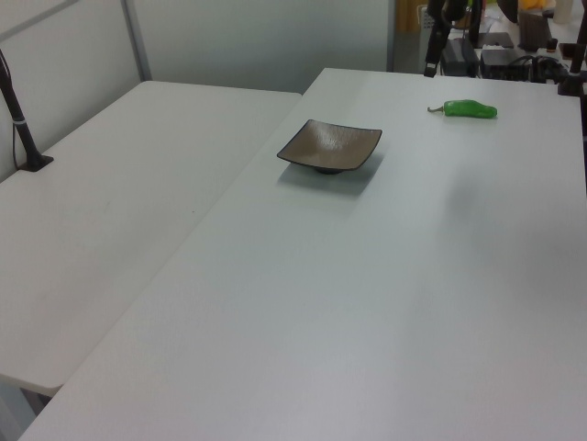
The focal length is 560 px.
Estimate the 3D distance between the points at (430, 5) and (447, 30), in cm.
6.3
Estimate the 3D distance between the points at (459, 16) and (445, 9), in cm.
3.4
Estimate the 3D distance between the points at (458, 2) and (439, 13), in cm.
3.8
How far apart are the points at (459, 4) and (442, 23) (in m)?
0.046
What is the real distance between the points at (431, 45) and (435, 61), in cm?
3.3
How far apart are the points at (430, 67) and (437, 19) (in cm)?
9.4
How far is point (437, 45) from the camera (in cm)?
109.0
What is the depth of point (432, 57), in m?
1.110
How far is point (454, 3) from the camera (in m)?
1.058
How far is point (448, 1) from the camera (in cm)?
106.3
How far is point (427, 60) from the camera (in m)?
1.113
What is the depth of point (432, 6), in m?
1.084
